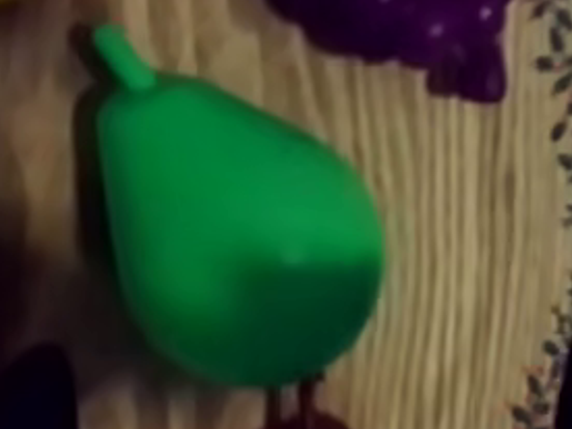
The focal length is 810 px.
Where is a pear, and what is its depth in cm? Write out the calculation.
Location: (245, 224)
Edge pixels: (102, 172), (367, 317)
Apparent span = √((367 - 102)² + (317 - 172)²) = 302 px
Physical span ≈ 7.1 cm
Depth = focal length · physical span / apparent span = 810 · 7.1 / 302 = 19.0 cm
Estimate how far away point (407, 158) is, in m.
0.255
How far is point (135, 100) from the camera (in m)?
0.189
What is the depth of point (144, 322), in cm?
18.6
